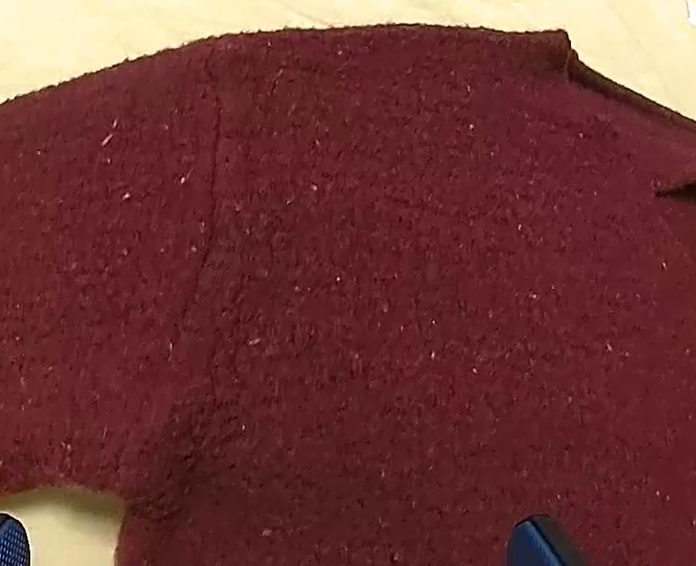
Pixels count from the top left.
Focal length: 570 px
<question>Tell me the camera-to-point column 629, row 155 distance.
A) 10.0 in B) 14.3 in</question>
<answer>A</answer>
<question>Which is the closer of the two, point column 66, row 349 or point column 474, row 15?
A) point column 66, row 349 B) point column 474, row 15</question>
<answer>A</answer>
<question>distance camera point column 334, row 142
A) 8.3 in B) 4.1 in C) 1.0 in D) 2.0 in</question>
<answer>A</answer>
